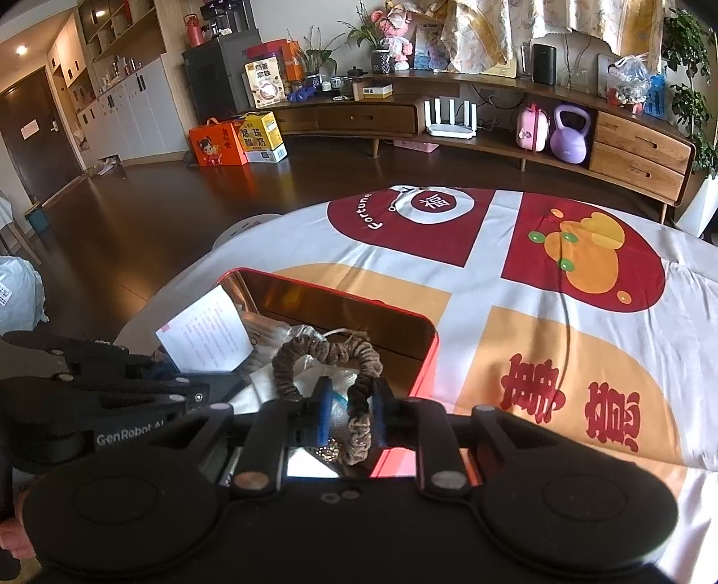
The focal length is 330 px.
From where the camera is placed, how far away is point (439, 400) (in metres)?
0.234

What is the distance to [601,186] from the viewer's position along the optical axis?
1.190m

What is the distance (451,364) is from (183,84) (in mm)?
2823

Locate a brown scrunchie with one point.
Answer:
[323, 360]

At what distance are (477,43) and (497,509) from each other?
1803 mm

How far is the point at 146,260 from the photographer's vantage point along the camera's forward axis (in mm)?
1461

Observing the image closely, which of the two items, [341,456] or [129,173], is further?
[129,173]

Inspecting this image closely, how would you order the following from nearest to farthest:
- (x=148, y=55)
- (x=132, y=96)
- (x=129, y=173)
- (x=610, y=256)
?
(x=610, y=256)
(x=148, y=55)
(x=132, y=96)
(x=129, y=173)

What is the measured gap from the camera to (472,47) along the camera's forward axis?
3.868 ft

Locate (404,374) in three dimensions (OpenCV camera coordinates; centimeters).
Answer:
(3.9, 5.1, 24.7)

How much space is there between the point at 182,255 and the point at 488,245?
56.72 inches

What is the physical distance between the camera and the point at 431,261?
34.1 centimetres

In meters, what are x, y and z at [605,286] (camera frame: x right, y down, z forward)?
(0.268, -0.021, 0.280)

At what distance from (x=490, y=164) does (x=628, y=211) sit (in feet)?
2.501

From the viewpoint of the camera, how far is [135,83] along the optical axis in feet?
6.589

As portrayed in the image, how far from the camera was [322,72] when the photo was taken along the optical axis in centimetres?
173.0

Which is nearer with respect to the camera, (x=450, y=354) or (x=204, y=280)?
(x=450, y=354)

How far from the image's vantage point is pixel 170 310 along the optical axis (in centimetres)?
34.8
